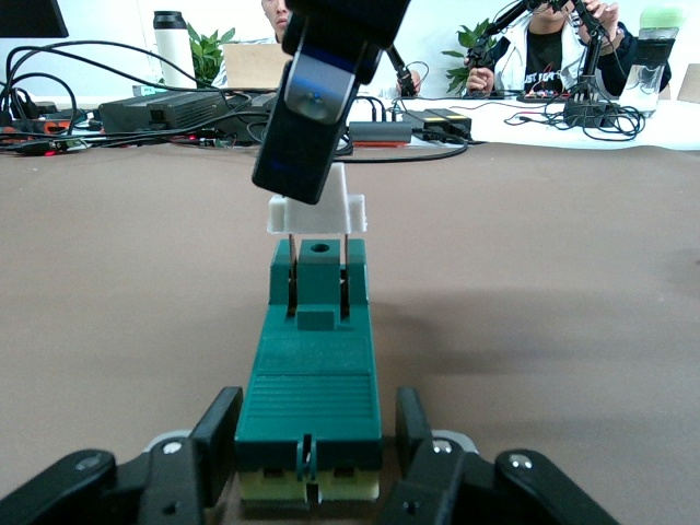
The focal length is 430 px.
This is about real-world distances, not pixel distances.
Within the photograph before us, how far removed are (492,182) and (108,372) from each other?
39.8 centimetres

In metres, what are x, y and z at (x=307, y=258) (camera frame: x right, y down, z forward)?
(-0.019, -0.004, 0.183)

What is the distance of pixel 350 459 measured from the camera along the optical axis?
0.409 ft

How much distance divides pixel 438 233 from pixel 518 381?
16.6cm

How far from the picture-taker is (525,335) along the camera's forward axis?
0.705ft

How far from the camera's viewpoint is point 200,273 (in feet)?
0.901

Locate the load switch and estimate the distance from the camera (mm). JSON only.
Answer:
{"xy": [312, 383], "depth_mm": 142}

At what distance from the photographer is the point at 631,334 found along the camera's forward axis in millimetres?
214

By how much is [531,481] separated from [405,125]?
0.602m

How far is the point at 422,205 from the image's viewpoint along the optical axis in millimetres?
390

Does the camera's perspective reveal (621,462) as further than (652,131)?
No

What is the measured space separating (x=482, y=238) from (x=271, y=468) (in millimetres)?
245

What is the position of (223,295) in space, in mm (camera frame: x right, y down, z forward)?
(-77, 17, 251)

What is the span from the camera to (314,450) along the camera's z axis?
4.81 inches

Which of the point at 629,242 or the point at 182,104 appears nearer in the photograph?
the point at 629,242

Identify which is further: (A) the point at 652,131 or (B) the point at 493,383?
(A) the point at 652,131

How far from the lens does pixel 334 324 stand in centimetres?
16.9

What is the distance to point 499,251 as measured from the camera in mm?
303
